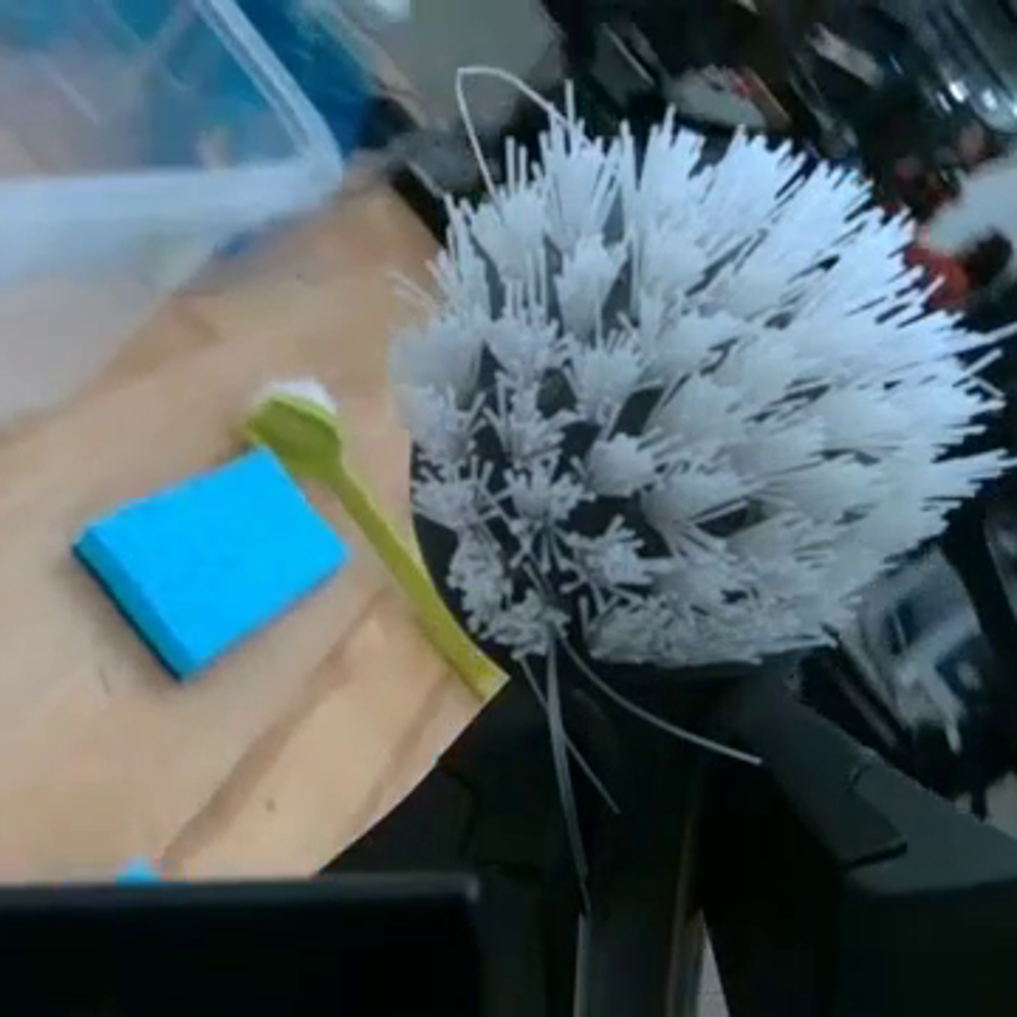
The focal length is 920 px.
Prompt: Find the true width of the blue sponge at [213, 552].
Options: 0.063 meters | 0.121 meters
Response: 0.063 meters

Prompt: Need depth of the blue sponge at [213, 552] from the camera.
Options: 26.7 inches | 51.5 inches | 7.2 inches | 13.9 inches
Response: 13.9 inches

